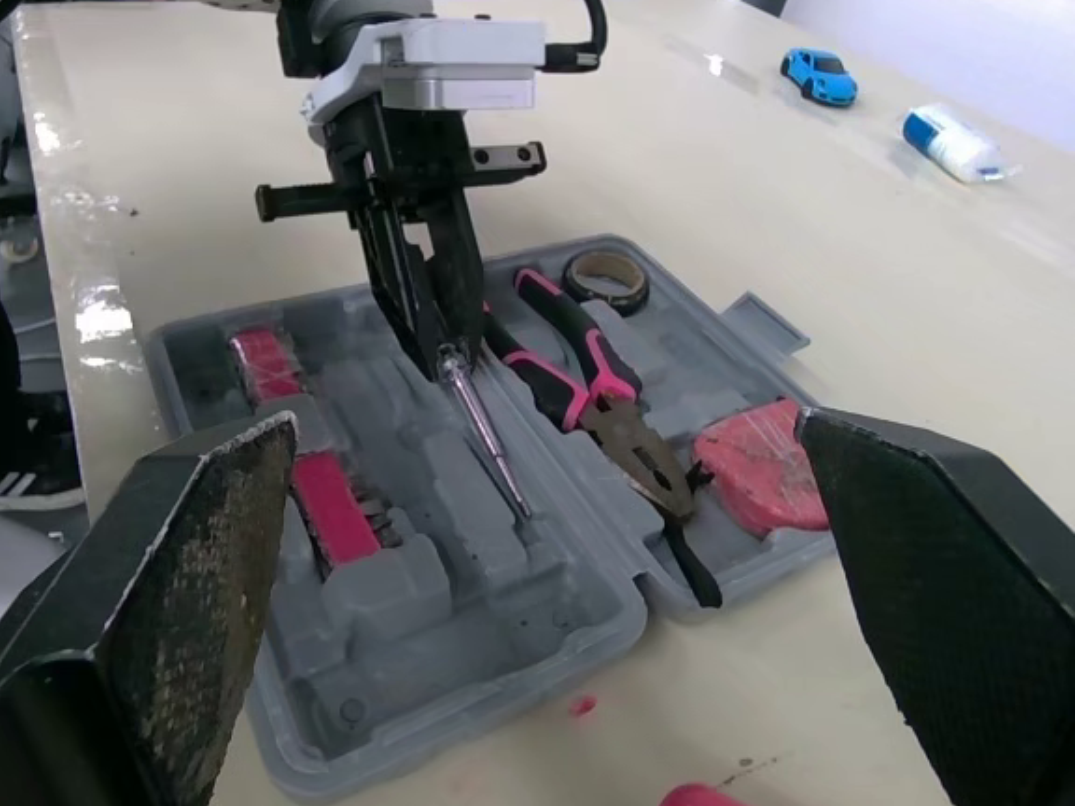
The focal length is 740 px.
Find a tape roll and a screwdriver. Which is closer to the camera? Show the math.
Tape roll: pixel (592, 277), depth ≈ 37.2 cm
Screwdriver: pixel (454, 370), depth ≈ 28.3 cm
Comparison: 28.3 < 37.2
Closer to the camera: screwdriver
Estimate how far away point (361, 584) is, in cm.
22.8
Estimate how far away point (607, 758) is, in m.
0.209
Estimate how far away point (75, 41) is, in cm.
57.2
